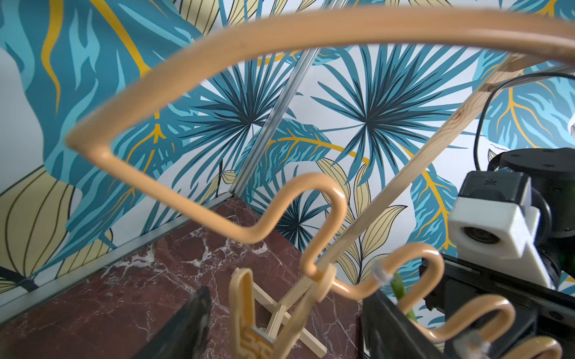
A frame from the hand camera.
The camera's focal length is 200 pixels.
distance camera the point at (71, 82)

208 mm.

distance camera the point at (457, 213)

136 mm.

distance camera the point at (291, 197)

72 mm.

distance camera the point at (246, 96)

500 mm.

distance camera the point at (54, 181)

247 mm.

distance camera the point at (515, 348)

127 mm.

